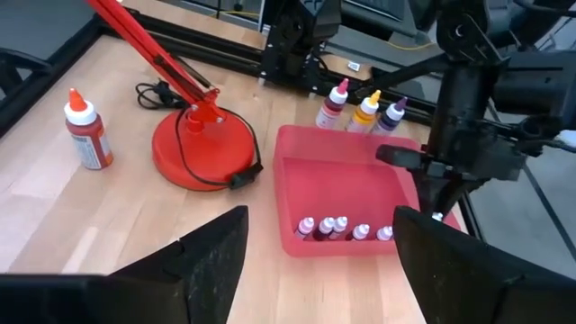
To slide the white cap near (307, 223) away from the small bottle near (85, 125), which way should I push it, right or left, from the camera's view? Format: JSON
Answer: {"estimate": "right"}
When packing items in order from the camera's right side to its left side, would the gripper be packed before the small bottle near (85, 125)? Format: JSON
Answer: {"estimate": "yes"}
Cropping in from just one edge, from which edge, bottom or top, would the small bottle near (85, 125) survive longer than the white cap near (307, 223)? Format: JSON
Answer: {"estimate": "bottom"}
